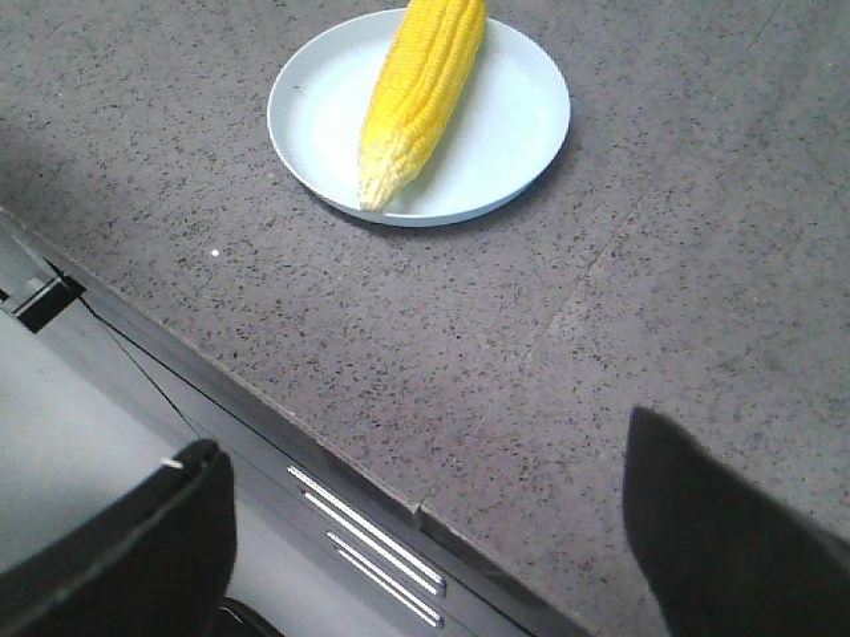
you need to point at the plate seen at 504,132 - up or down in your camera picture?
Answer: up
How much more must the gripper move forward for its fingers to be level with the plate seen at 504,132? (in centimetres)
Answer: 32.4 cm
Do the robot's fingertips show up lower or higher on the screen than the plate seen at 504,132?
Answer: lower
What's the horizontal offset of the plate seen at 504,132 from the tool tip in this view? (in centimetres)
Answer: right: 4.7 cm
